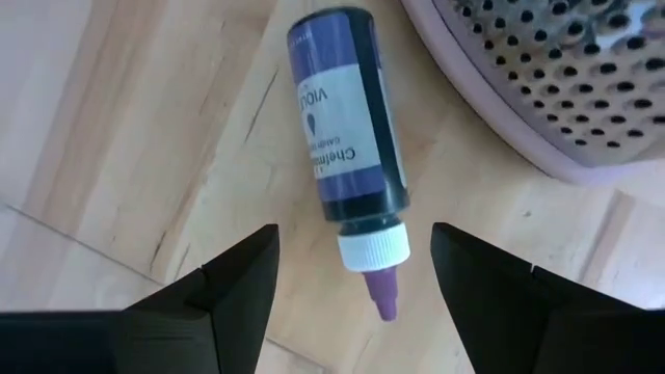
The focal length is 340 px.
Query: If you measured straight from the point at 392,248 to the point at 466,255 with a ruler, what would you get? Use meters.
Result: Roughly 0.039 m
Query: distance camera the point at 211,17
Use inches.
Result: Roughly 5.8 in
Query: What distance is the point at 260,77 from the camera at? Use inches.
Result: Roughly 5.9 in
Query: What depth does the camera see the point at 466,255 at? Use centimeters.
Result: Roughly 8.5 cm
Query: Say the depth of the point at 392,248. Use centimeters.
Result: Roughly 12.2 cm
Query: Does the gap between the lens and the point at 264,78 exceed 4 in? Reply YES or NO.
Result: YES
